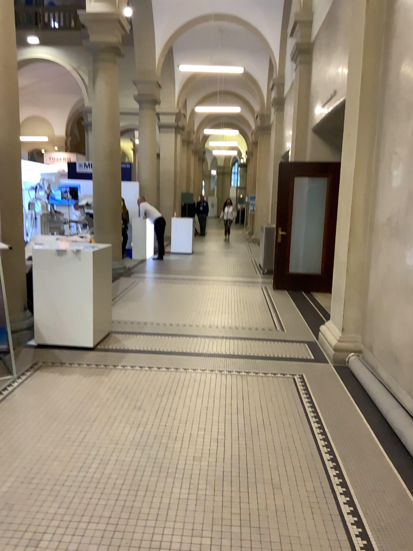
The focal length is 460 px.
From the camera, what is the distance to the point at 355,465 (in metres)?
2.61

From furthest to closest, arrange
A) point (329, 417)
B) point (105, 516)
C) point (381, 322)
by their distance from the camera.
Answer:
point (381, 322) > point (329, 417) > point (105, 516)

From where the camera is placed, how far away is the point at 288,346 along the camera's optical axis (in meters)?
4.62

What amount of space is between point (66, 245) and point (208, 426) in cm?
243

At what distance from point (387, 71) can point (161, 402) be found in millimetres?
3181

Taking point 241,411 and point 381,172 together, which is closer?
point 241,411

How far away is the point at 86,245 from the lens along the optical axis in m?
4.55

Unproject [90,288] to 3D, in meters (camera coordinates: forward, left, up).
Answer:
(4.45, 1.12, -0.18)

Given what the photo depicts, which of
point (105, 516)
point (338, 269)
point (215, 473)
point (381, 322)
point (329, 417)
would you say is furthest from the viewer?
point (338, 269)

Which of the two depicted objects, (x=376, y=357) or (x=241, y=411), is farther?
(x=376, y=357)

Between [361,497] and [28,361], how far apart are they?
286 cm

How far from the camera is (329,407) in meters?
3.33

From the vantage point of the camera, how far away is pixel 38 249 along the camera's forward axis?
4.50 metres

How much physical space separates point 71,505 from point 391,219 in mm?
3009

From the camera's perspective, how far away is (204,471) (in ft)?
8.25

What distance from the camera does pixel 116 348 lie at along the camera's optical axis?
14.5 ft

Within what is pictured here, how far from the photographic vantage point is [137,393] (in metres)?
3.44

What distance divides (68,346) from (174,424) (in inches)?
74.1

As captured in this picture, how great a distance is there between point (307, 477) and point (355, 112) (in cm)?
320

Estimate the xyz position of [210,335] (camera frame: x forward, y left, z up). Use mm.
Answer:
(4809, -54, -695)

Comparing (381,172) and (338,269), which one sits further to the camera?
(338,269)

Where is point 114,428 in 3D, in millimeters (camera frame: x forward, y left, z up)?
(2926, 585, -1013)

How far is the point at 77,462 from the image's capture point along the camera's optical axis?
2543mm
